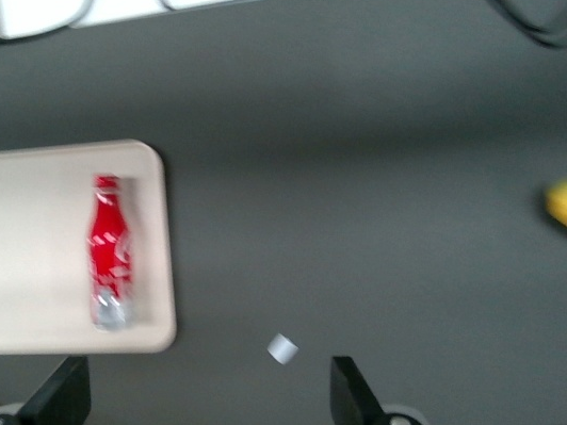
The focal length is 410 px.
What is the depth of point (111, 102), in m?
0.52
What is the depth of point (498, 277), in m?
0.49
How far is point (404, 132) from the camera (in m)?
0.48
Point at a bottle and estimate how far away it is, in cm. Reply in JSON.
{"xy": [109, 238], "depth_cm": 49.4}
